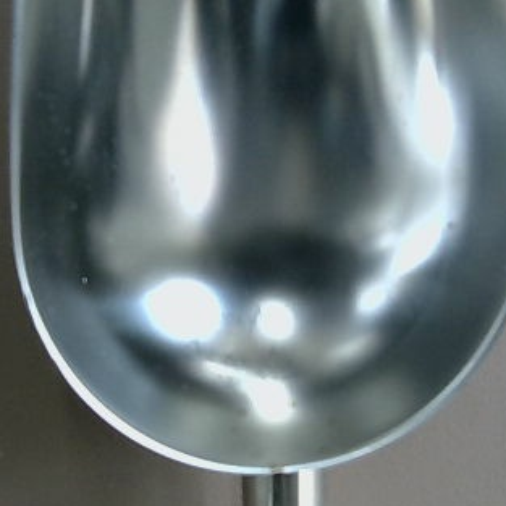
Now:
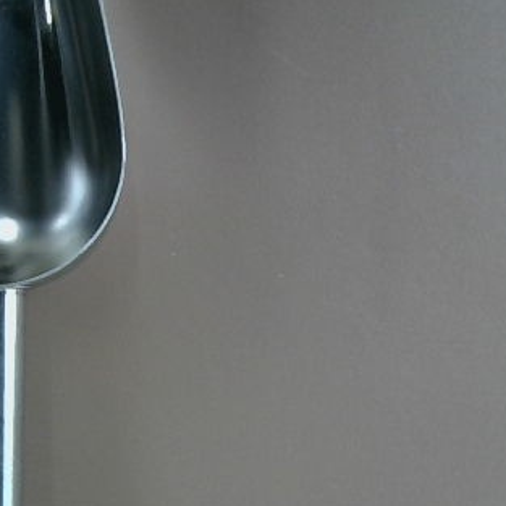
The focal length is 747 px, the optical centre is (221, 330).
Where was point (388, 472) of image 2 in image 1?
out of view
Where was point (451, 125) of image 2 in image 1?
out of view
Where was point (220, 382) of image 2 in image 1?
out of view
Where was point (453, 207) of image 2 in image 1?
out of view
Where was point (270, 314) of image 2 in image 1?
out of view
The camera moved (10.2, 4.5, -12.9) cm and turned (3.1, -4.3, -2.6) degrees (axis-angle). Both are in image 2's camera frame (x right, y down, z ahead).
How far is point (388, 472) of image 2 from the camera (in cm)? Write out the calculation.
Match in image 1: out of view, so can't triangulate
Estimated depth: about 32.8 cm
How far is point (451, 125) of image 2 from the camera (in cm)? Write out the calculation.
Match in image 1: out of view, so can't triangulate
Estimated depth: about 30.7 cm
